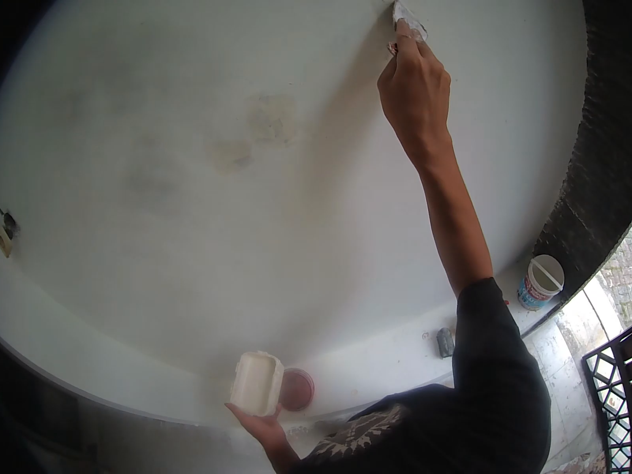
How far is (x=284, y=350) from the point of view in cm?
83.3

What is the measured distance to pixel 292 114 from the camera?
29.0 cm

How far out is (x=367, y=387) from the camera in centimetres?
80.1

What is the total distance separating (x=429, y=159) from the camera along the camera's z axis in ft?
0.72

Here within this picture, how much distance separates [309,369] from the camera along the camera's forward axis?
0.90 metres

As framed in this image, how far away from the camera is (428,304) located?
85.8 centimetres

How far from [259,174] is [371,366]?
33.19 inches

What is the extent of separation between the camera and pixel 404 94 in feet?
0.63

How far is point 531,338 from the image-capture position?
0.97m

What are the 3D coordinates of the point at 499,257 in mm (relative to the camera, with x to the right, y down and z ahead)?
(811, 88, 852)

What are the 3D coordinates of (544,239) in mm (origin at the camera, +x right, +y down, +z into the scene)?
(1000, 2, 713)

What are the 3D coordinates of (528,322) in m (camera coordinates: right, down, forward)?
(0.879, 0.361, 0.676)

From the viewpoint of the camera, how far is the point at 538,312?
2.248 ft
